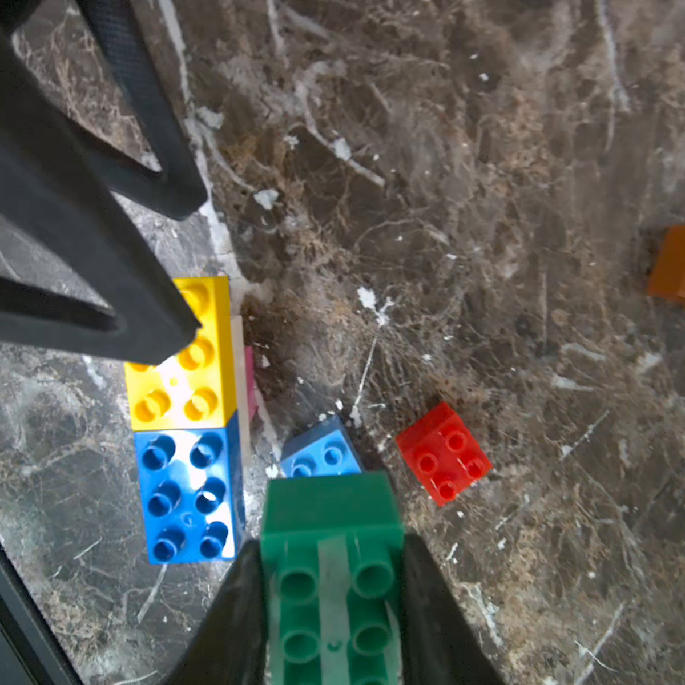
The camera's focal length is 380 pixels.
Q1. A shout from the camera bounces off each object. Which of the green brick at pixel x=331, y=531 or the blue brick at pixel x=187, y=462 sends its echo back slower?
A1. the blue brick

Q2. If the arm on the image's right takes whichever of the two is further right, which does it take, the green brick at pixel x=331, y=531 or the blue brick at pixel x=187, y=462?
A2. the green brick

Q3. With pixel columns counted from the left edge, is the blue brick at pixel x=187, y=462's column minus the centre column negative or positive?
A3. negative

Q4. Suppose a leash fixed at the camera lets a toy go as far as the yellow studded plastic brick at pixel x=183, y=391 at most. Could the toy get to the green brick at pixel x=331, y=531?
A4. yes

